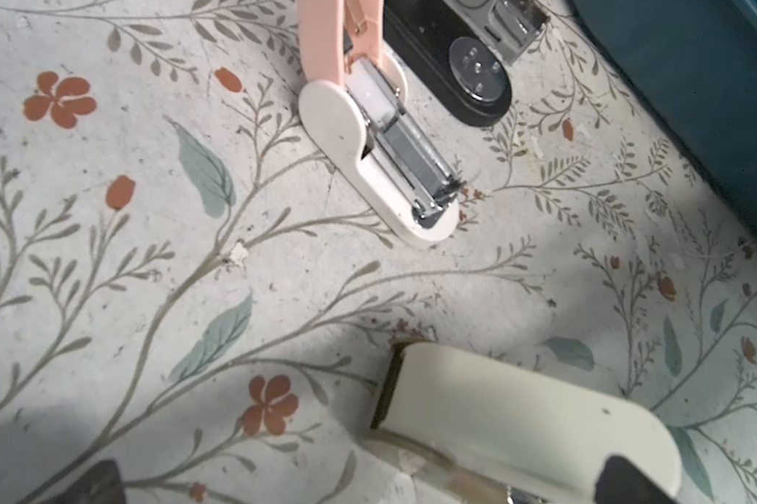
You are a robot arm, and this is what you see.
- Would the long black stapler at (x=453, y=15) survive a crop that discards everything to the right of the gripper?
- No.
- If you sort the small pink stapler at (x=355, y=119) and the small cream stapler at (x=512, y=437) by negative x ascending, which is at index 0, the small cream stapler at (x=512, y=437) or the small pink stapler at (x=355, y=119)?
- The small cream stapler.
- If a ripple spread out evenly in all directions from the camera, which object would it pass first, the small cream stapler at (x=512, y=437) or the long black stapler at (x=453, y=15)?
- The small cream stapler.
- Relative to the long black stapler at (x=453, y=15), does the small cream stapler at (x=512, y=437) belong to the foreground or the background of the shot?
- The foreground.
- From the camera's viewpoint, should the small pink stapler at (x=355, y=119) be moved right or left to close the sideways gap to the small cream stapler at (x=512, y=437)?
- Right.
